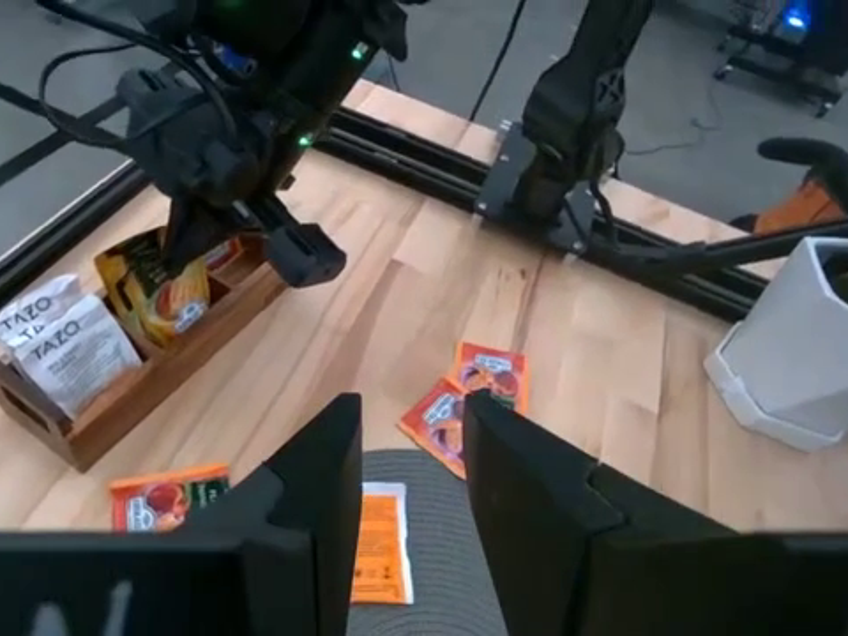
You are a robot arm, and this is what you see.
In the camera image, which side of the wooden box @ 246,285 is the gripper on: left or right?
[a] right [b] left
[a] right
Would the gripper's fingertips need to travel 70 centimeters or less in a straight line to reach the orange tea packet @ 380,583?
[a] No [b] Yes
[b] Yes
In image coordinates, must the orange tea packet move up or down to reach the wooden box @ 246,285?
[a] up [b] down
[a] up
